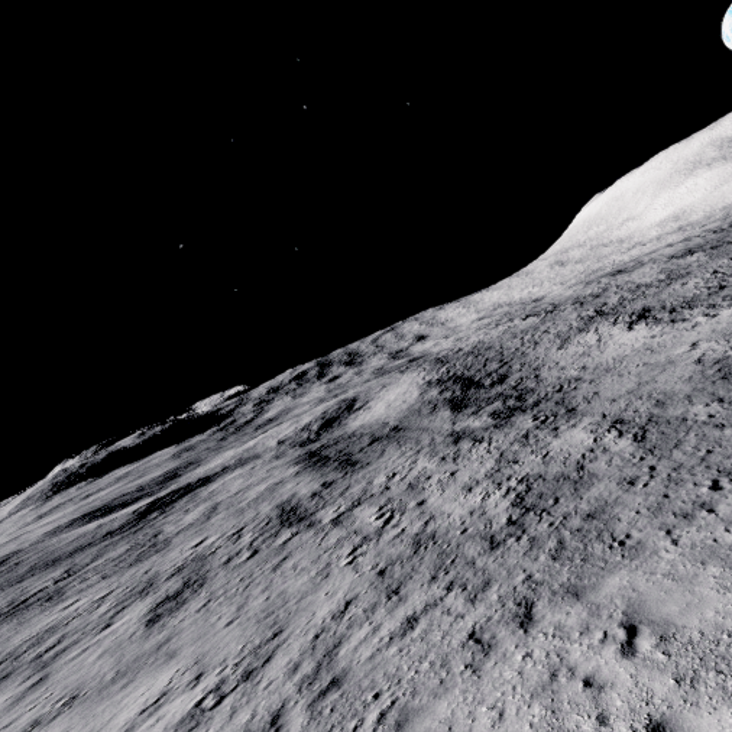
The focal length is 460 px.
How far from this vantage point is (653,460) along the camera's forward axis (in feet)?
50.7

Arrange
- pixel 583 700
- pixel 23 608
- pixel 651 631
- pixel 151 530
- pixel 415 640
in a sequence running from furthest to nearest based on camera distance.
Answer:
pixel 151 530, pixel 23 608, pixel 415 640, pixel 651 631, pixel 583 700

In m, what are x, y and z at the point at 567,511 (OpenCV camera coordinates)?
(5.81, 4.17, 14.08)

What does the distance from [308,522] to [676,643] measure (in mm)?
19689

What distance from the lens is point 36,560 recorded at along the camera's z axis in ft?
149

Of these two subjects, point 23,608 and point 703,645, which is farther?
point 23,608

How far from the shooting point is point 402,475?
87.1 feet

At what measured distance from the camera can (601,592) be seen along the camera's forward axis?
934cm

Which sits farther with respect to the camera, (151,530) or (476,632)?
(151,530)

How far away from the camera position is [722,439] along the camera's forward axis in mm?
15046

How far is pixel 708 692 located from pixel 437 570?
808cm

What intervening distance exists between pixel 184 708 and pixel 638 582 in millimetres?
10814

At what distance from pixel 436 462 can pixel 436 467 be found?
1130 millimetres

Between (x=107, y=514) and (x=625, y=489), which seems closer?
(x=625, y=489)

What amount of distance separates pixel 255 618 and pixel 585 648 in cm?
1138

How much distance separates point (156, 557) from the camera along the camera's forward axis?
30665 millimetres

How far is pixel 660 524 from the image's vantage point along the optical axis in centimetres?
1114

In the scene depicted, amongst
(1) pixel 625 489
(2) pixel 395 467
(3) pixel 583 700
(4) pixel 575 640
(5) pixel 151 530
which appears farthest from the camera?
(5) pixel 151 530

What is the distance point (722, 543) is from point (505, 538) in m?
5.59

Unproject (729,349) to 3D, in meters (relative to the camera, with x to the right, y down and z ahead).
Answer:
(20.05, -1.00, 26.50)

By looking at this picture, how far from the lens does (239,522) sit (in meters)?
30.9

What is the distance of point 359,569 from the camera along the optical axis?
16230 millimetres

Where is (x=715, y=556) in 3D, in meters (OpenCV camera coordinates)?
(6.28, 3.40, 8.95)
